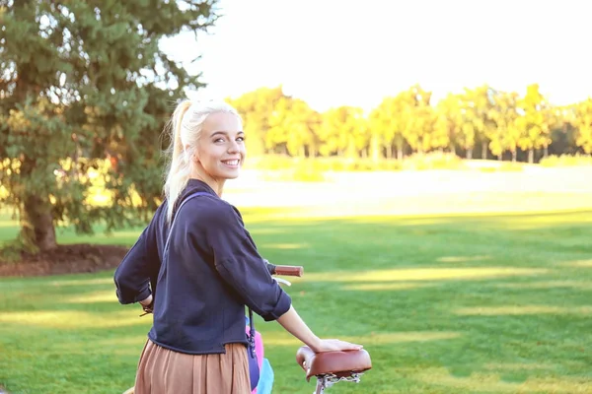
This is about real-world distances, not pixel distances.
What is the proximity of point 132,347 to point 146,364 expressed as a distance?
554 centimetres

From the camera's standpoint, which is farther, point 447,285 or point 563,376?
point 447,285

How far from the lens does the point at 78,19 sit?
1255 cm

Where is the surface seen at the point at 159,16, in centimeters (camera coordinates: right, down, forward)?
(-244, -324, 1402)

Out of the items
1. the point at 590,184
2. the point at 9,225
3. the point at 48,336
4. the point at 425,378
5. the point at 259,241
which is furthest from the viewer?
the point at 590,184

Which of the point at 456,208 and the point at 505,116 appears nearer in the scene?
the point at 456,208

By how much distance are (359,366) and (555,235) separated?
1623cm

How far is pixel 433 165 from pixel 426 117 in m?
7.34

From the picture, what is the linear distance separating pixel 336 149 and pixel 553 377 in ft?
185

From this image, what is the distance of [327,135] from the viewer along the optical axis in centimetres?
6225

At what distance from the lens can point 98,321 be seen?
9.22 metres

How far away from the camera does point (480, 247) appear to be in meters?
15.8

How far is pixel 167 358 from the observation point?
241 cm

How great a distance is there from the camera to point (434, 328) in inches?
332

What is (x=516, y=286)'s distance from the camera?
11.1 metres

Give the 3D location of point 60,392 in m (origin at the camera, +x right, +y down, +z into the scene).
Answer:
(-1.86, 1.55, 6.19)

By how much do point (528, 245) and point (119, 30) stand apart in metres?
9.07

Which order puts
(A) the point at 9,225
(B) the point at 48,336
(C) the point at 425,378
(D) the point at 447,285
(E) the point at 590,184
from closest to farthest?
(C) the point at 425,378 → (B) the point at 48,336 → (D) the point at 447,285 → (A) the point at 9,225 → (E) the point at 590,184

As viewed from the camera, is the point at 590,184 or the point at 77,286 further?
the point at 590,184

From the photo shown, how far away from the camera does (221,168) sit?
7.88 ft

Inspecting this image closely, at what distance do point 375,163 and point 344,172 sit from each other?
322 centimetres

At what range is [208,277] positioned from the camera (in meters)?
2.31

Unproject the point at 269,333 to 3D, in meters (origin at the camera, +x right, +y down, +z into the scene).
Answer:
(-0.28, 1.47, 8.43)
